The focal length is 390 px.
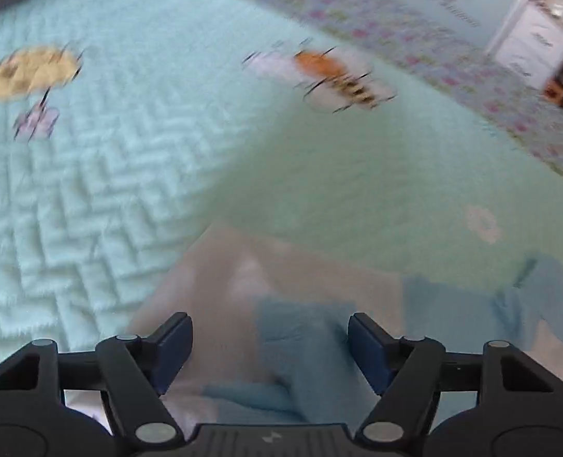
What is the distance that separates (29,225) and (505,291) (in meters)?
0.328

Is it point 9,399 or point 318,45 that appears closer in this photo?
point 9,399

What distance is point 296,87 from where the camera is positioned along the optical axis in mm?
357

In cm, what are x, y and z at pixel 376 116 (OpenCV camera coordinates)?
(9.9, -11.6, 38.3)

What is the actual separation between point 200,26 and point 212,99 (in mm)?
148

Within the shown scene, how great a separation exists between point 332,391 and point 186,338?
67 mm

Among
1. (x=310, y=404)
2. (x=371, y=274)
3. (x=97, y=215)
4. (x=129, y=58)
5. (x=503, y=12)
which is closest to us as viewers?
(x=310, y=404)

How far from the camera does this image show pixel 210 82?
1.013 ft

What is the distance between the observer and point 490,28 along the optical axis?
1.665 meters

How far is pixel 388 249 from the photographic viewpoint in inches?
10.01

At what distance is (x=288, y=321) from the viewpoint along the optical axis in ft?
0.602

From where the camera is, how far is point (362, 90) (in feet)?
1.349

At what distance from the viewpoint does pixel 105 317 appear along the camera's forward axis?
15.5cm

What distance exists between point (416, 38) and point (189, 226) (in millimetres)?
783

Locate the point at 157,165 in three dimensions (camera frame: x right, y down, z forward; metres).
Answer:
(-0.076, -0.039, 0.228)

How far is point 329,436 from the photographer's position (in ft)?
0.198

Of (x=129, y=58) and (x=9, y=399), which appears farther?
(x=129, y=58)

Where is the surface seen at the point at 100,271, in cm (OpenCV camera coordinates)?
(-8.4, 2.0, 16.8)

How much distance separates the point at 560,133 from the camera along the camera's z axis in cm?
85.2

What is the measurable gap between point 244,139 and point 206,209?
78 mm

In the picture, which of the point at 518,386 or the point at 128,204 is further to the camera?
the point at 128,204

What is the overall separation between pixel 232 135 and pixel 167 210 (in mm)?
90

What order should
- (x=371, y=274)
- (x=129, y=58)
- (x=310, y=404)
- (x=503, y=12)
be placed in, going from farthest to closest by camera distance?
(x=503, y=12) → (x=129, y=58) → (x=371, y=274) → (x=310, y=404)
